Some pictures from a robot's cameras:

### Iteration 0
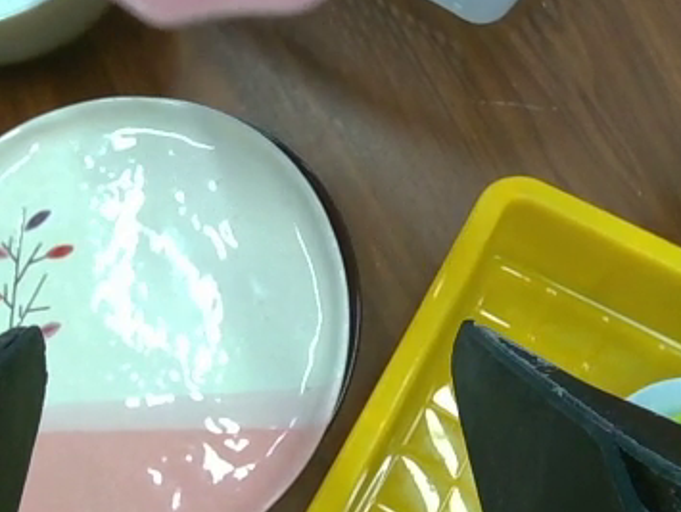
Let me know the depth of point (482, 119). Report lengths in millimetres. 414 millimetres
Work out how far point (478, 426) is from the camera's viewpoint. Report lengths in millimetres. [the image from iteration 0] 135 millimetres

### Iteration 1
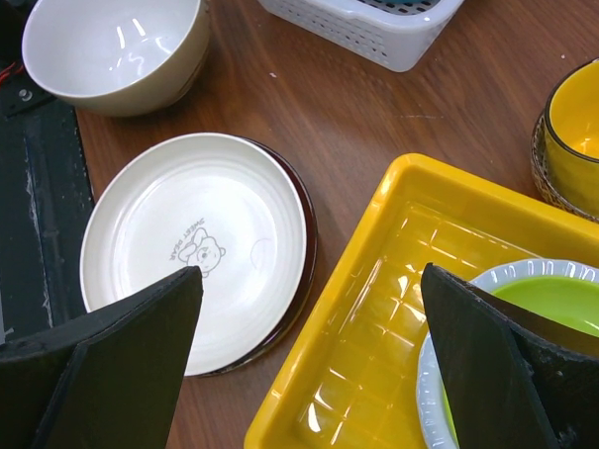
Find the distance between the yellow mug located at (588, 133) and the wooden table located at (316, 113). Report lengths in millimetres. 232 millimetres

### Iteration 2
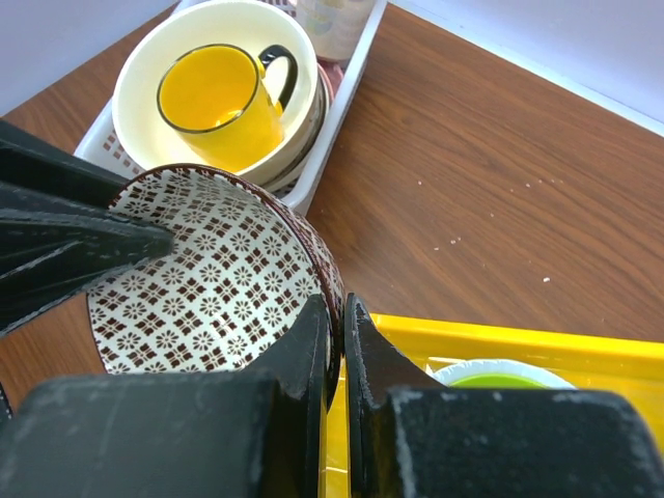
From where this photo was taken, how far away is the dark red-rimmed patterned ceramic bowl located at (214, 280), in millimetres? 186 millimetres
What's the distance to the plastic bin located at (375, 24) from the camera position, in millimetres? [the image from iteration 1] 284 millimetres
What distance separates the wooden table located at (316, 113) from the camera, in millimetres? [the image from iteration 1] 390 millimetres
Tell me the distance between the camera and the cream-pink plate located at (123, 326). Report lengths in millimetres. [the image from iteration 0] 311 millimetres
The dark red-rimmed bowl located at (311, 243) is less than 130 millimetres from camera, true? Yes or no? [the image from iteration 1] no
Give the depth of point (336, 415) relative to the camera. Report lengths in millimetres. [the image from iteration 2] 362 millimetres
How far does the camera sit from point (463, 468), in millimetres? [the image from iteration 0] 353 millimetres
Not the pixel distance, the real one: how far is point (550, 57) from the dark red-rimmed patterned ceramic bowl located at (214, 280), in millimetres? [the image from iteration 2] 531 millimetres
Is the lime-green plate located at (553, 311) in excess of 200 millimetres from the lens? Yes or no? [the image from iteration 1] yes
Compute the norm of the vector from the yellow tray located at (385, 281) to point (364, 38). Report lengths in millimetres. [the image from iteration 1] 218 millimetres
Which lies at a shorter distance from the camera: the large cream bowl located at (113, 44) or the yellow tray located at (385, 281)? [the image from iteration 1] the yellow tray
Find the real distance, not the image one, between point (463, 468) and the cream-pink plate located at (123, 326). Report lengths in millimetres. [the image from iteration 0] 167 millimetres
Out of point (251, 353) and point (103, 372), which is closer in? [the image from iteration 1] point (103, 372)
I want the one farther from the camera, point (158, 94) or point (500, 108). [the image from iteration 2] point (500, 108)
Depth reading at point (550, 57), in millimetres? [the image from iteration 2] 513 millimetres
